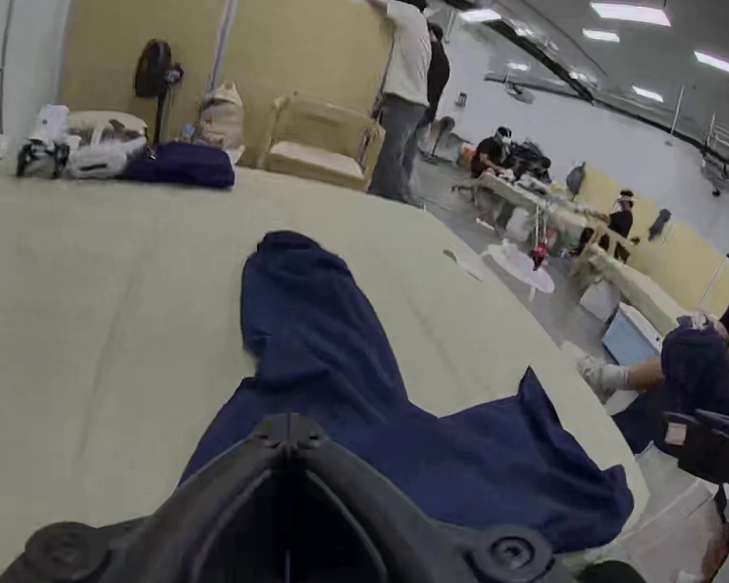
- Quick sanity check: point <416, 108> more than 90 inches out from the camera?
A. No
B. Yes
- A. No
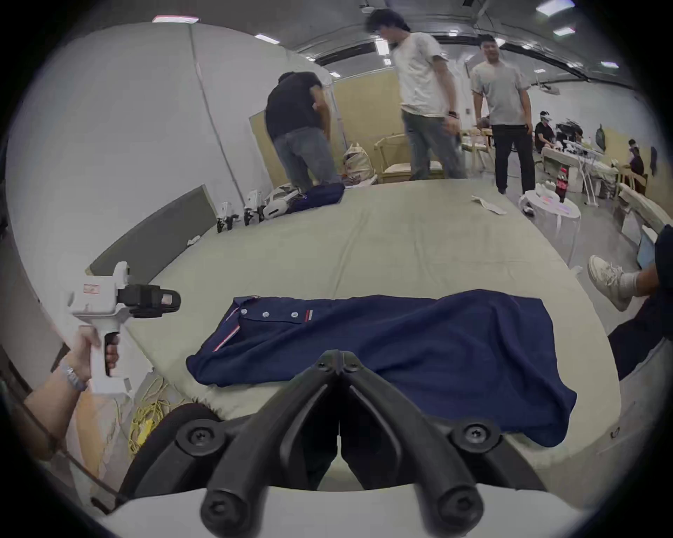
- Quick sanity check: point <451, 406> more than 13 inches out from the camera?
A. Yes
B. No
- B. No
